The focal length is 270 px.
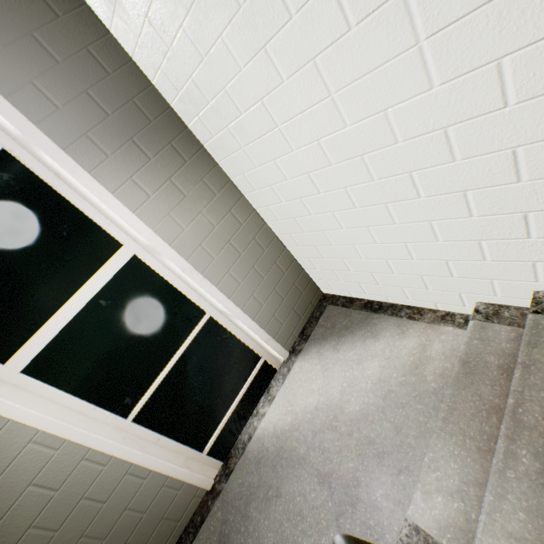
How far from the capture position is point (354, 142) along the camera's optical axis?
141 centimetres

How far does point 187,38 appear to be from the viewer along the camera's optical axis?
4.83ft

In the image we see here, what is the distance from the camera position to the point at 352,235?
2.02 meters

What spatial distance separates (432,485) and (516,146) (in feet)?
5.25

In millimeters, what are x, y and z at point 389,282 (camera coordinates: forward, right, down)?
(2221, 961, 87)

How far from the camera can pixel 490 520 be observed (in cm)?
108

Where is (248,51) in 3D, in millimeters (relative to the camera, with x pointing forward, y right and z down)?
(1339, -115, -1086)

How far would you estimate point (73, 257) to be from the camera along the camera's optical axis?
1.83 meters

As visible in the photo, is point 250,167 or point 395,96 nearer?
point 395,96

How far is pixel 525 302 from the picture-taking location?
5.29 feet

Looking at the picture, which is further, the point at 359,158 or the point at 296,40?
the point at 359,158

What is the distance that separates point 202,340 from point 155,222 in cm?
110

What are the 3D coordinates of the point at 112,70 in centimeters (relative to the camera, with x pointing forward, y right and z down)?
(176, -103, -130)

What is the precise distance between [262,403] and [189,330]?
3.27 feet

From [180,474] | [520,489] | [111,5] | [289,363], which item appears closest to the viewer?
[520,489]

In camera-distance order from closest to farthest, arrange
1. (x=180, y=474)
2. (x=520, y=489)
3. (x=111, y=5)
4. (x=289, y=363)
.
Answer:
(x=520, y=489) → (x=111, y=5) → (x=180, y=474) → (x=289, y=363)

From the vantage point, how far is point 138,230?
6.15 ft

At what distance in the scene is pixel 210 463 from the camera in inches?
98.8

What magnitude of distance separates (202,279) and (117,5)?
173 centimetres

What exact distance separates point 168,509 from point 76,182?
2488mm

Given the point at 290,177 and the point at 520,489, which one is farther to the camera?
the point at 290,177

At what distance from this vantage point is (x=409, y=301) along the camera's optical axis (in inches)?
89.7

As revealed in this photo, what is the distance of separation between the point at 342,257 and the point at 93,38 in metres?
2.26
